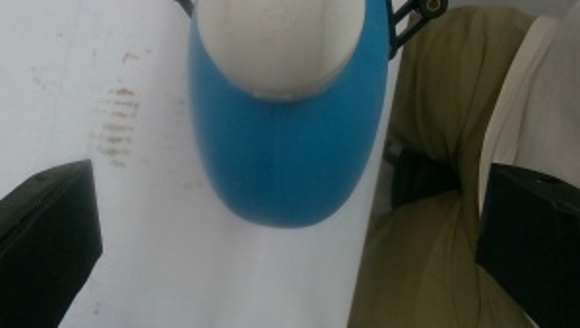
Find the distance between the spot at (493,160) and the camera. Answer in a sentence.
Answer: The estimated depth of the spot at (493,160) from the camera is 0.482 meters.
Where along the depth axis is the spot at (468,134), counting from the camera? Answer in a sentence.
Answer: Relative to the camera, the spot at (468,134) sits at a depth of 0.518 meters.
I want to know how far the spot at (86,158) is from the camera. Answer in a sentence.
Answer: The z-distance from the camera to the spot at (86,158) is 0.376 meters.
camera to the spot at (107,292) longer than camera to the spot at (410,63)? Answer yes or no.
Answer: no
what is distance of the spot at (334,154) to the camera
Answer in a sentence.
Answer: The spot at (334,154) appears at a camera distance of 0.113 meters.
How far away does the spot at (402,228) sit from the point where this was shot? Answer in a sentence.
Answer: The photo places the spot at (402,228) at a depth of 0.553 meters.
